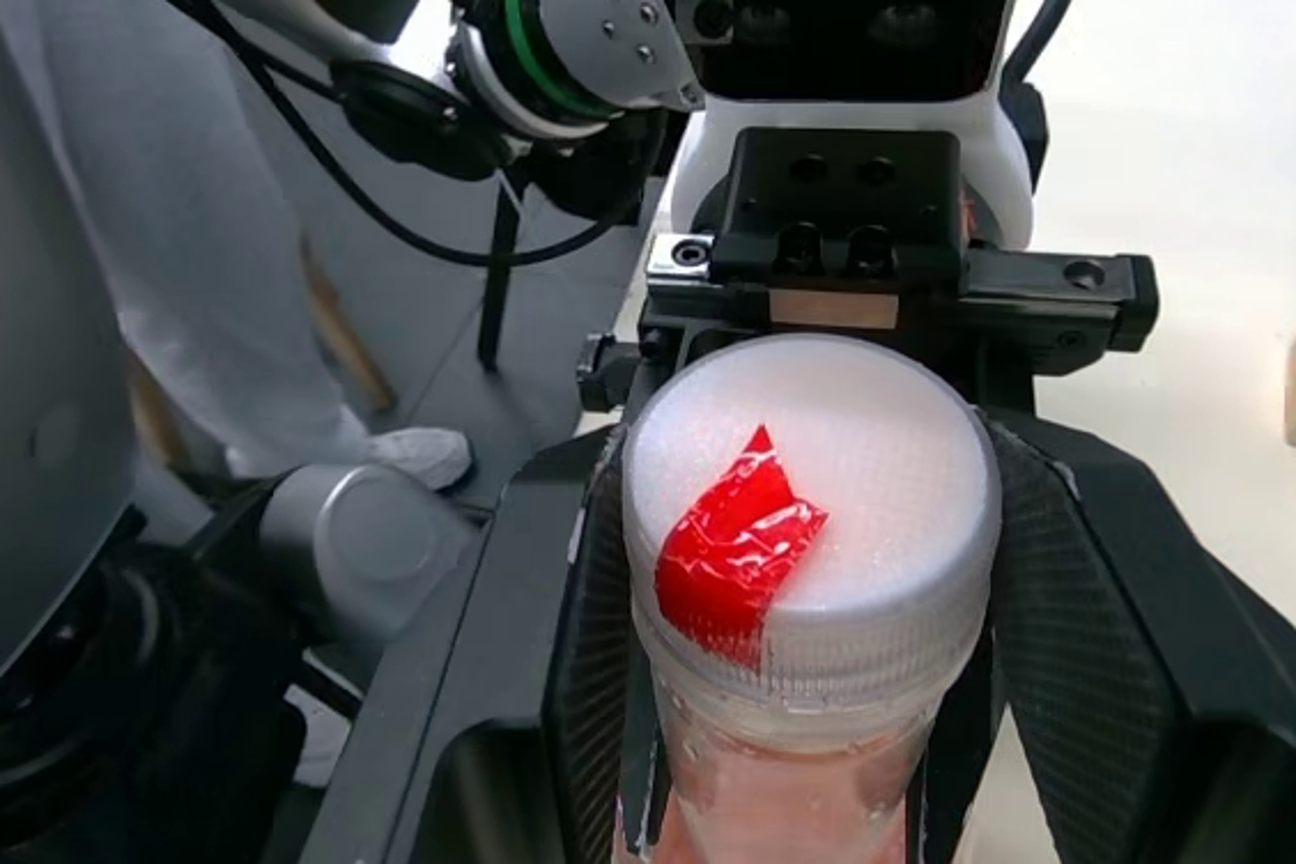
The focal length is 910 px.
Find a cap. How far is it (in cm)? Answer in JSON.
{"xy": [869, 628], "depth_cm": 7.4}
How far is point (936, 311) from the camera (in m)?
0.128
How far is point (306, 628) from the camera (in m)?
0.428
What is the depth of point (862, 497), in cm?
8.2
